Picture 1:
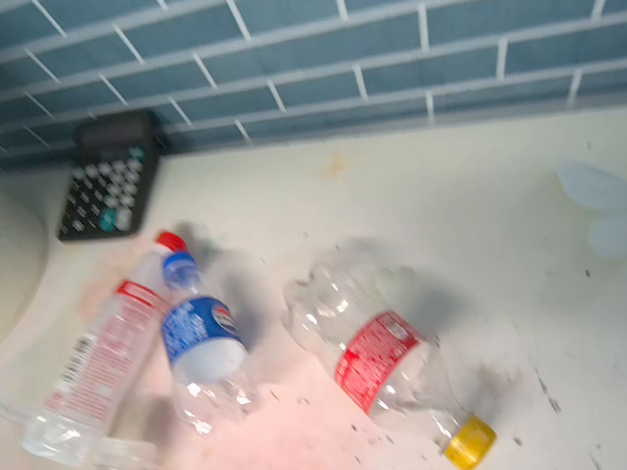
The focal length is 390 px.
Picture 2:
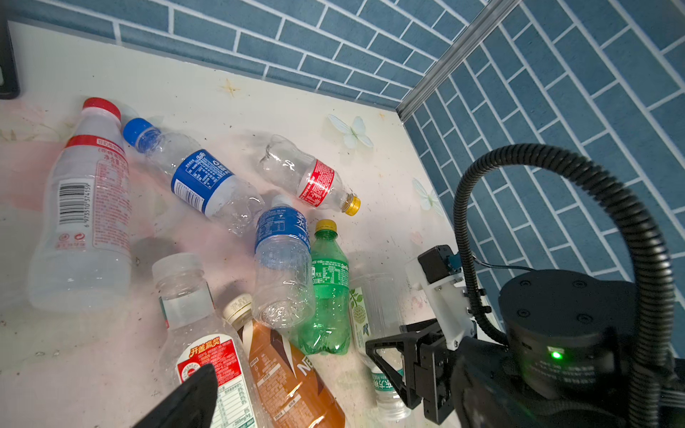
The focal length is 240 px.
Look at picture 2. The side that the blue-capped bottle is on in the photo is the left.
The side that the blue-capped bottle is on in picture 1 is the left.
